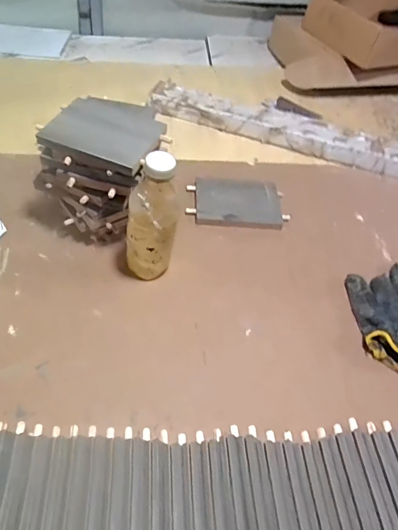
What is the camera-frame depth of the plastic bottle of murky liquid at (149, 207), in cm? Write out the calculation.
Opposite edges: (159, 150), (148, 280)
Real span parallel to the image plane ≈ 18.9 cm
Span in the image = √((159 - 148)² + (280 - 150)²) = 130 px
Focal length ≈ 410 px
Depth = focal length × real span / span in the image = 410 × 18.9 / 130 = 59.6 cm
